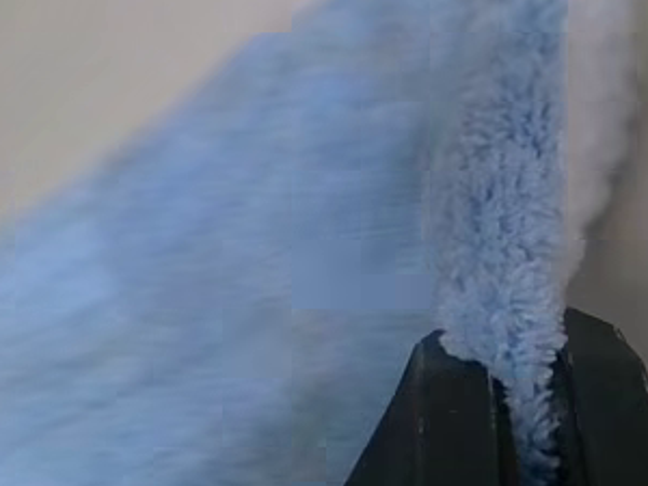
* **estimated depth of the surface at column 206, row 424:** 4.9 in
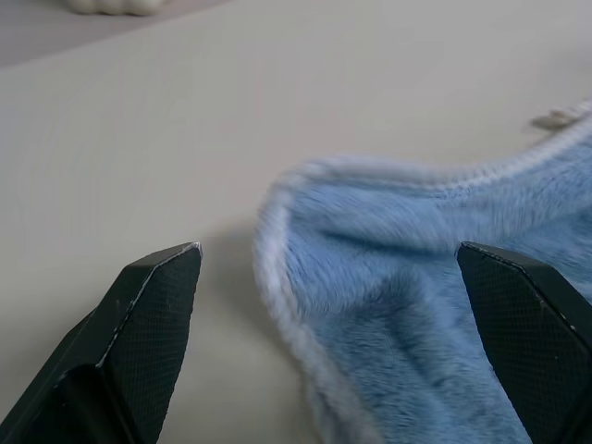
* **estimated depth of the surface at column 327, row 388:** 4.1 in
